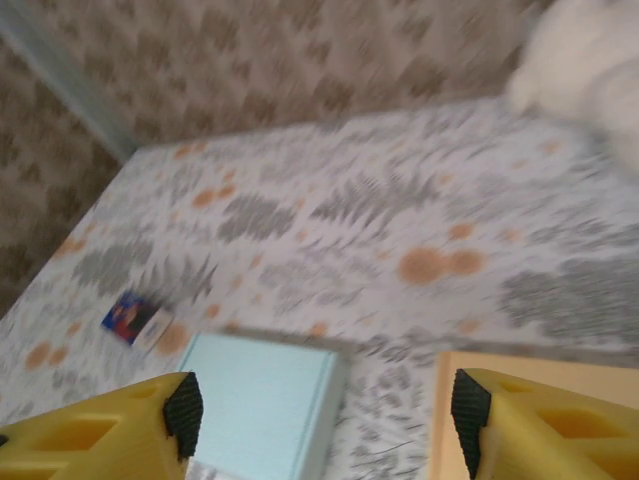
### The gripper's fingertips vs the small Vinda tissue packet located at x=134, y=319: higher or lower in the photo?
lower

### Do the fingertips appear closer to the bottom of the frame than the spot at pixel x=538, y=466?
no

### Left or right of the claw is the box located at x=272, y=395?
left

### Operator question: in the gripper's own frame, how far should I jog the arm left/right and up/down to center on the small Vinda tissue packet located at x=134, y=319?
left 0.215 metres, down 0.200 metres

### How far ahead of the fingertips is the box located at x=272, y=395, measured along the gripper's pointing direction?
0.160 metres

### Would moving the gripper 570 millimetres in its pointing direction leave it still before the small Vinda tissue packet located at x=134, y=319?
no

